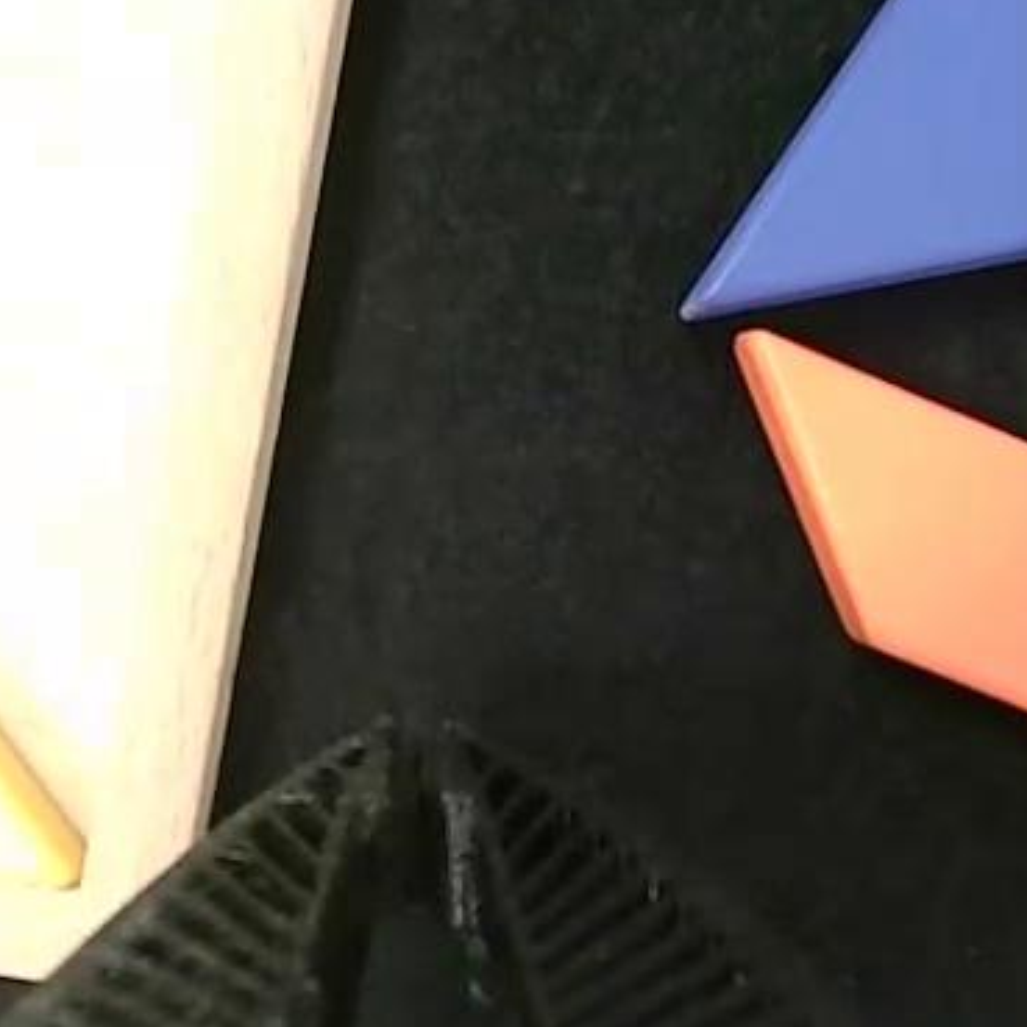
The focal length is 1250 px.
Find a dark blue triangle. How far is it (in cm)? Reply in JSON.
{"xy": [956, 137], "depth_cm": 13.1}
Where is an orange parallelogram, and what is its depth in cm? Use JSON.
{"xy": [1014, 571], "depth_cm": 13.4}
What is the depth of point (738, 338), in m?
0.14
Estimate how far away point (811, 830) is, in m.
0.14
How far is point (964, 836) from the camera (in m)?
0.14
